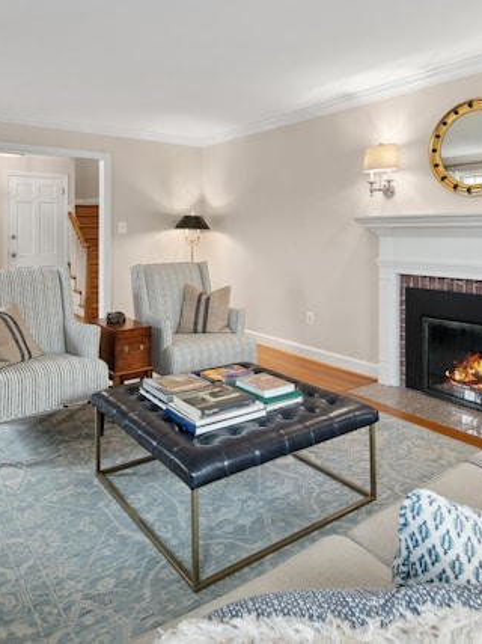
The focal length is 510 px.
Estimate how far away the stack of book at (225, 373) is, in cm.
256.8
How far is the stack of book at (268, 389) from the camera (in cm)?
226.2
